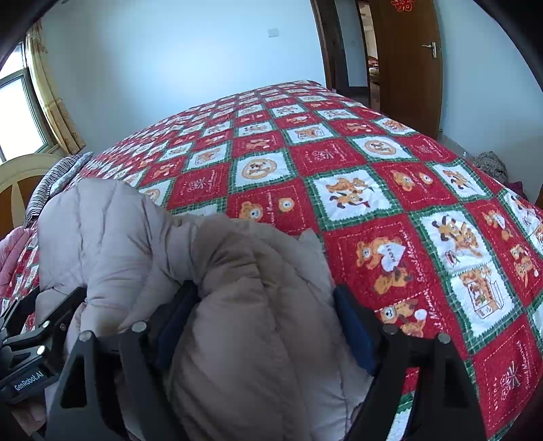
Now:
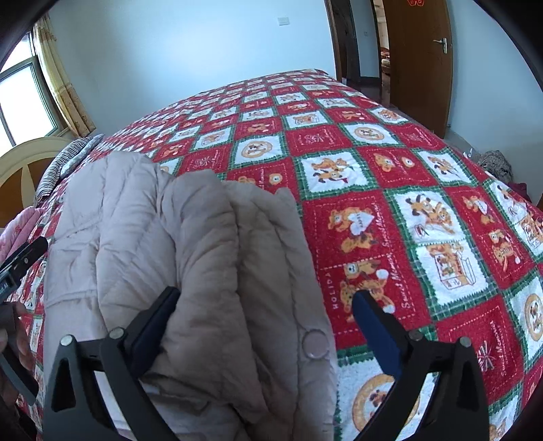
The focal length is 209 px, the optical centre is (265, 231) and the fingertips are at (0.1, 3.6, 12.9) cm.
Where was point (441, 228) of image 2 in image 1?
[469, 252]
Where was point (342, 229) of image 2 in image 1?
[373, 266]
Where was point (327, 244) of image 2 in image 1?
[359, 286]
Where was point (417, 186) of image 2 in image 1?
[440, 206]
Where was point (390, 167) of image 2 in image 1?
[410, 185]
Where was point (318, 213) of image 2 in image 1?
[344, 246]
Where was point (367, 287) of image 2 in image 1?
[406, 331]
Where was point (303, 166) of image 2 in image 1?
[317, 188]
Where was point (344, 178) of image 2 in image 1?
[365, 202]
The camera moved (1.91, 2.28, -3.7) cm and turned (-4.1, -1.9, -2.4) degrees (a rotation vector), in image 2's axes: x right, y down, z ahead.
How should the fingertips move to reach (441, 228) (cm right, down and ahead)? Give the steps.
Same point in image 1: (469, 252)
Lens distortion: too large to triangulate
Depth: about 15.7 cm
Right of the camera: about 18.1 cm
Down from the camera: about -0.4 cm
From the fingertips = (right, down, depth) - fingertips = (18.1, -0.4, 15.7) - (0.1, 3.6, 12.9) = (18.0, -4.0, 2.8) cm
Between the fingers? no
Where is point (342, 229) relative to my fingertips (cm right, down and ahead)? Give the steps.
Same point in image 1: (373, 266)
Lens distortion: too large to triangulate
Depth: about 18.6 cm
Right of the camera: about 7.2 cm
Down from the camera: about -0.2 cm
From the fingertips = (right, down, depth) - fingertips = (7.2, -0.2, 18.6) - (0.1, 3.6, 12.9) = (7.1, -3.8, 5.7) cm
Between the fingers? no
